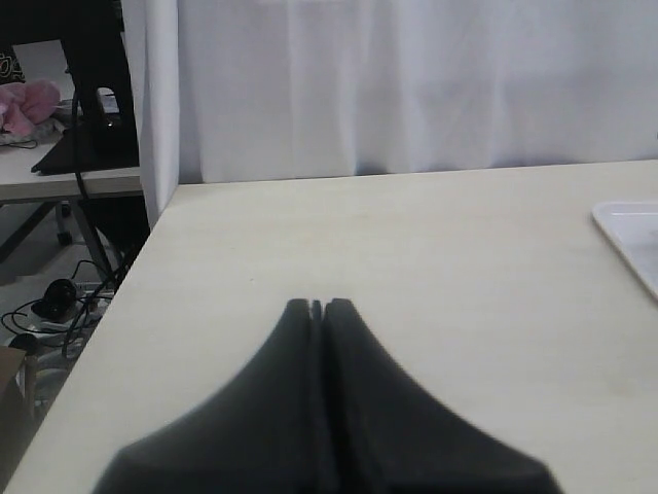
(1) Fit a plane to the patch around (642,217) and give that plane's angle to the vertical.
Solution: 90°
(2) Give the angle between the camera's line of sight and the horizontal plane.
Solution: 32°
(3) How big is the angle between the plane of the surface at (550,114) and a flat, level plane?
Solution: 88°
